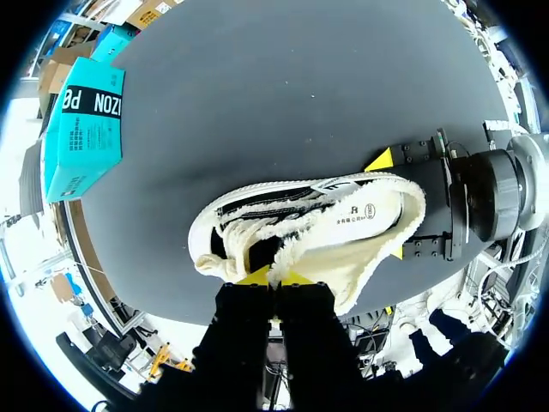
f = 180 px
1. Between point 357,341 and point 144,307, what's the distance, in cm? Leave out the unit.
98.9
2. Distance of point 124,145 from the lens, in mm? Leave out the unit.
238
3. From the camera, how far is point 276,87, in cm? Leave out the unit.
18.3
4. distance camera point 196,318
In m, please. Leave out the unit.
0.275
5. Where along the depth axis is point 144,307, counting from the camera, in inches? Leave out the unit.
12.4
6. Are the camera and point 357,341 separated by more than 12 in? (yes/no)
yes
